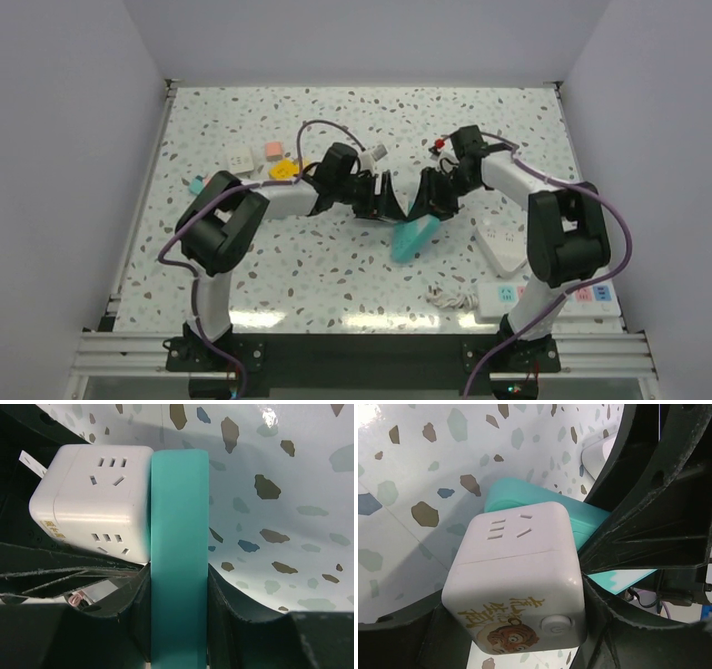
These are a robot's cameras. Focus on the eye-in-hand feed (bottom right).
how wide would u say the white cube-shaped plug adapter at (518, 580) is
That'd be about 54 mm.

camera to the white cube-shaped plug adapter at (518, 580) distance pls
It's 78 mm away.

